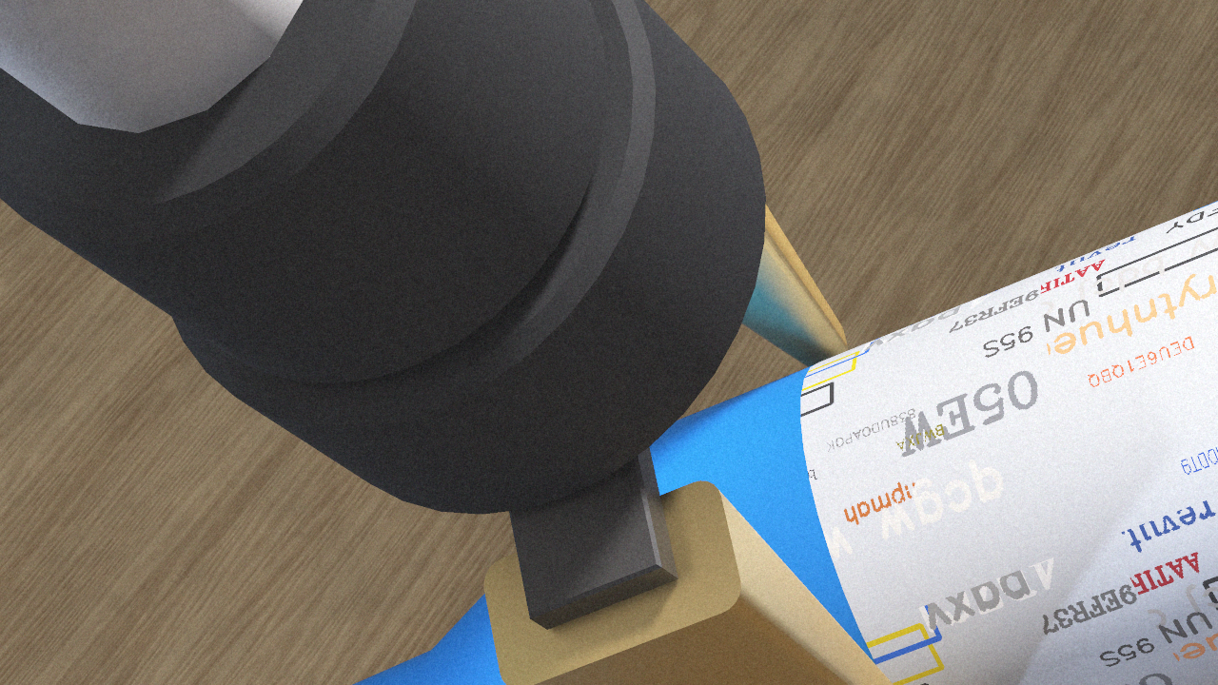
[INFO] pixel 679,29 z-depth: 240 cm
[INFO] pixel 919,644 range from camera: 52 cm
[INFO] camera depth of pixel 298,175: 36 cm
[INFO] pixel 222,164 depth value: 36 cm
